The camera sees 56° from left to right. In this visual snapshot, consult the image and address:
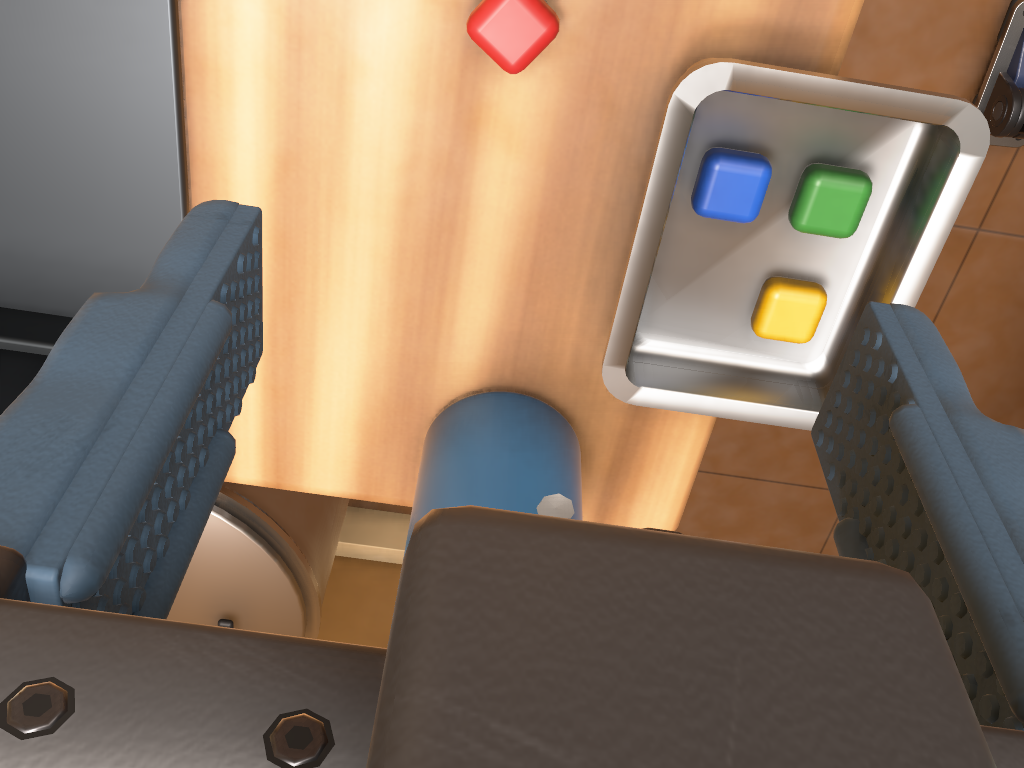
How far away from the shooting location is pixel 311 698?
6.9 cm

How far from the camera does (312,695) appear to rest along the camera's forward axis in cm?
6.9

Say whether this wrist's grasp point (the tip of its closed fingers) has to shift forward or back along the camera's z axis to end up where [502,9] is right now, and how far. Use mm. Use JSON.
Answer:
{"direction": "forward", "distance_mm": 139}

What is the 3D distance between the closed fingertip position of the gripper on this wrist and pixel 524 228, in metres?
0.204

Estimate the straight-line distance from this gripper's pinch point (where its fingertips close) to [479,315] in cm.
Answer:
22.3

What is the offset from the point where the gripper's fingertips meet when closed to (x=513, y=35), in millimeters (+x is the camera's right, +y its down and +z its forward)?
(-7, -100, 144)

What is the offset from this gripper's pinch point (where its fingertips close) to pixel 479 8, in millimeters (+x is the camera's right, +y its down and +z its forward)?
(-17, -108, 143)

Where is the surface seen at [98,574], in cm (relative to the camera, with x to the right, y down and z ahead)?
(-3.9, 1.8, 9.0)

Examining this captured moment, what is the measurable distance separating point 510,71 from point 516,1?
0.022 metres

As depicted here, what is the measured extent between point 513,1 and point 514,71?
0.072ft

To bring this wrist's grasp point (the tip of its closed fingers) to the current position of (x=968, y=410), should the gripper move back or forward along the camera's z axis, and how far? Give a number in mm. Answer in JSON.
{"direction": "back", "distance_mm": 28}

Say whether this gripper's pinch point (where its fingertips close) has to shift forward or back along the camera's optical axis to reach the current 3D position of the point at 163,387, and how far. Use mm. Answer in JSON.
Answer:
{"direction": "back", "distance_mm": 48}

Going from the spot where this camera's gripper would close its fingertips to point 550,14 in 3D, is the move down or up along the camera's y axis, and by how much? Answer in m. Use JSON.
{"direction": "up", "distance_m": 0.106}

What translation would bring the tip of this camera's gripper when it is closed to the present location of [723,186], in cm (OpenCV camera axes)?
(6.4, -5.7, 16.7)

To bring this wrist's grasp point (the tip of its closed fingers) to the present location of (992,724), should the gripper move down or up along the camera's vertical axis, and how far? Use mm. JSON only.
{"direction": "down", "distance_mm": 46}

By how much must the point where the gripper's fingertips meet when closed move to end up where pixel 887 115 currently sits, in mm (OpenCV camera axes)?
(109, -73, 139)

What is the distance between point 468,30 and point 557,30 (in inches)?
1.10

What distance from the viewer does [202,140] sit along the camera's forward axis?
1.117 feet

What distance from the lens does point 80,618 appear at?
0.235 ft

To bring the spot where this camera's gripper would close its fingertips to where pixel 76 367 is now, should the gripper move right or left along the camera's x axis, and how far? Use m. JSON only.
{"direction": "left", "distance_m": 0.057}
